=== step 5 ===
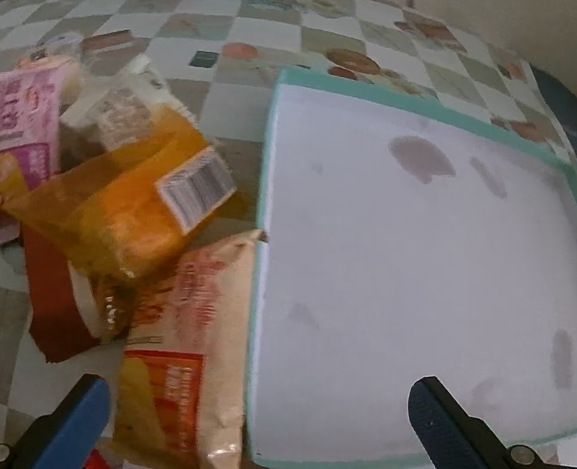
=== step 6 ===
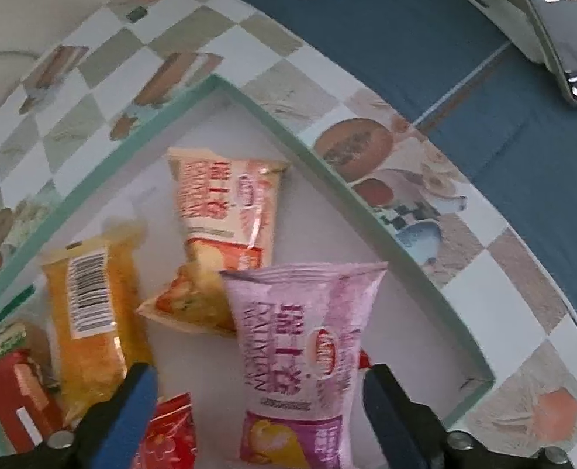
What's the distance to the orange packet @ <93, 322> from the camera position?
Approx. 154 mm.
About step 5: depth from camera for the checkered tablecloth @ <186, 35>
Approx. 287 mm.
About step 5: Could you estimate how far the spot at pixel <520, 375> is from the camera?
Approx. 179 mm.
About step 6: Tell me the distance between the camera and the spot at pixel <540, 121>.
Approx. 191 mm.
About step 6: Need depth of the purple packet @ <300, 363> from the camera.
Approx. 127 mm.
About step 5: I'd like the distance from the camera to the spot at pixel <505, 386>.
Approx. 173 mm.
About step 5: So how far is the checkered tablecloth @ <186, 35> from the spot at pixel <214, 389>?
Approx. 304 mm.
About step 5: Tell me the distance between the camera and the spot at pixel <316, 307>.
Approx. 176 mm.
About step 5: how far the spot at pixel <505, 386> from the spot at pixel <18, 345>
Approx. 273 mm.
